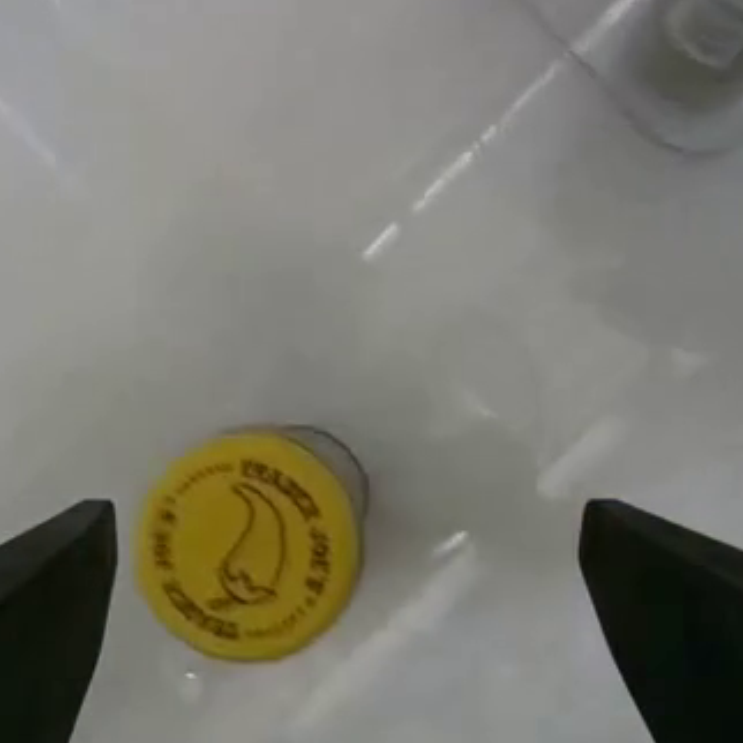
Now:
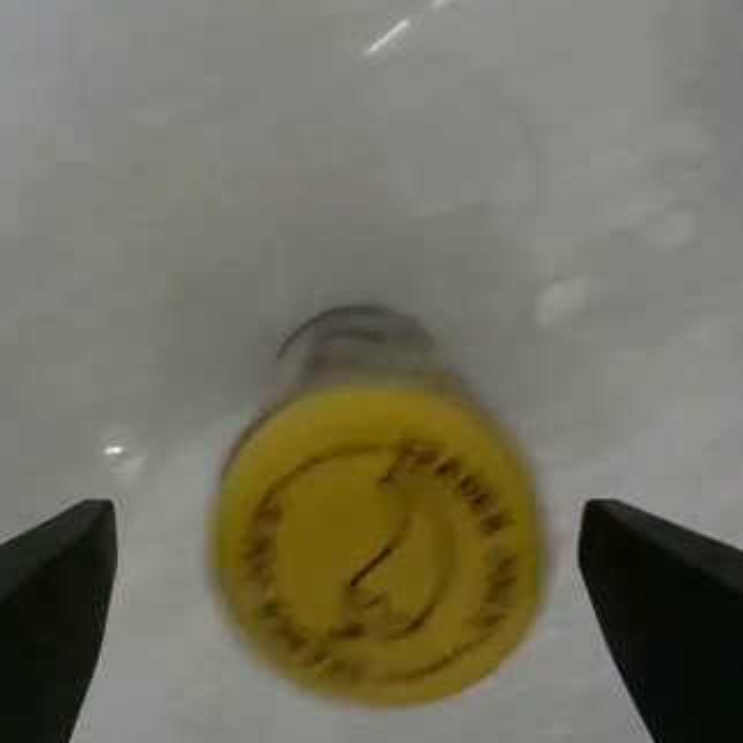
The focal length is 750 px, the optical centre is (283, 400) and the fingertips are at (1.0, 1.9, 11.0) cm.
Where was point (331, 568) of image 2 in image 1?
[206, 555]
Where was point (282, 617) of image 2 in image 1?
[180, 592]
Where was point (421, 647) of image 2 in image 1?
[274, 608]
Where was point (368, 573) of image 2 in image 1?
[232, 556]
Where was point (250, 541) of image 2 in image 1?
[155, 535]
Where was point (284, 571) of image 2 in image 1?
[178, 558]
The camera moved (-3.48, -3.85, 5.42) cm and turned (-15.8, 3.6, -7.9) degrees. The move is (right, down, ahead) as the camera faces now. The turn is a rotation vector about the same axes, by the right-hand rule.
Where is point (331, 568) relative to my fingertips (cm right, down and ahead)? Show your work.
Match in image 1: (206, 555)
Lens distortion: small
With the camera's turn undone = (206, 555) rotated by (15.8, -3.6, 7.9) degrees = (153, 332)
Disparity in y = 332 − 568 = -236 px
Pixels from centre = 332 − 400 = -68 px
Depth = (focal length × move down − pixels from centre × move ahead) ÷ disparity = (750 × (-3.85) − (-68) × 5.42) ÷ (-236) = (-2887.5 − (-368.56)) ÷ (-236) = -2518.94 ÷ (-236) = 10.7 cm
Right of the camera = (x − centre x) × depth ÷ focal length = (331 − 283) × 10.7 ÷ 750 = 0.7 cm
Down from the camera = (y − centre y) × depth ÷ focal length = (568 − 400) × 10.7 ÷ 750 = 2.4 cm
Offset = (right, down, depth) − fingertips = (0.7, 2.4, 10.7) − (1.0, 1.9, 11.0) = (-0.3, 0.5, -0.3) cm
Would the fingertips close on that exact spot? yes
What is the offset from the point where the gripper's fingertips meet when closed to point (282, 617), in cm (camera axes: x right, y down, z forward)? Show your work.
Match in image 1: (180, 592)
Lens distortion: small
With the camera's turn undone = (180, 592) rotated by (15.8, -3.6, 7.9) degrees = (124, 364)
Disparity in y = 364 − 617 = -253 px
Pixels from centre = 364 − 400 = -36 px
Depth = (focal length × move down − pixels from centre × move ahead) ÷ disparity = (750 × (-3.85) − (-36) × 5.42) ÷ (-253) = (-2887.5 − (-195.12)) ÷ (-253) = -2692.38 ÷ (-253) = 10.6 cm
Right of the camera = (x − centre x) × depth ÷ focal length = (282 − 283) × 10.6 ÷ 750 = 0.0 cm
Down from the camera = (y − centre y) × depth ÷ focal length = (617 − 400) × 10.6 ÷ 750 = 3.1 cm
Offset = (right, down, depth) − fingertips = (0.0, 3.1, 10.6) − (1.0, 1.9, 11.0) = (-1.0, 1.2, -0.4) cm
Would the fingertips close on that exact spot? maybe
